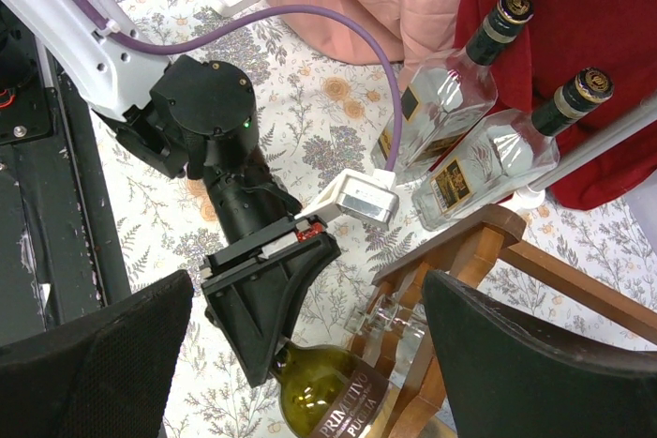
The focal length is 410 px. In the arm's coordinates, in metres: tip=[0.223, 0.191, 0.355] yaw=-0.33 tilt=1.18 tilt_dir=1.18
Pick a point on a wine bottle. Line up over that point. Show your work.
Wine bottle: at (449, 96)
Where the gripper would land: (283, 318)
Offset right in the image ≈ 0.154 m
Offset up in the image ≈ 0.207 m
Image right, in the arm's axes = (cos(yaw), sin(yaw)) = (cos(-0.33), sin(-0.33)) = (0.946, -0.324)
Image up, in the arm's axes = (-sin(yaw), cos(yaw)) = (0.324, 0.946)
Move = offset right × image right + offset up × image up = 0.154 × (0.946, -0.324) + 0.207 × (0.324, 0.946) = (0.213, 0.146) m
Target = tip + move = (0.223, 0.191) + (0.213, 0.146) = (0.436, 0.337) m
Length of the move = √(0.213² + 0.146²) = 0.258 m
Lined up before the move (within 0.02 m)? 0.258 ≥ 0.02, so no
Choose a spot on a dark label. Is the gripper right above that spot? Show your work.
Dark label: at (341, 429)
Where the gripper would land: (283, 318)
Offset right in the image ≈ 0.039 m
Offset up in the image ≈ -0.073 m
Image right, in the arm's axes = (cos(yaw), sin(yaw)) = (cos(-0.33), sin(-0.33)) = (0.946, -0.324)
Image up, in the arm's axes = (-sin(yaw), cos(yaw)) = (0.324, 0.946)
Move = offset right × image right + offset up × image up = 0.039 × (0.946, -0.324) + (-0.073) × (0.324, 0.946) = (0.013, -0.082) m
Target = tip + move = (0.223, 0.191) + (0.013, -0.082) = (0.236, 0.109) m
Length of the move = √(0.013² + (-0.082)²) = 0.083 m
Lined up (within 0.02 m)? 0.083 ≥ 0.02, so no
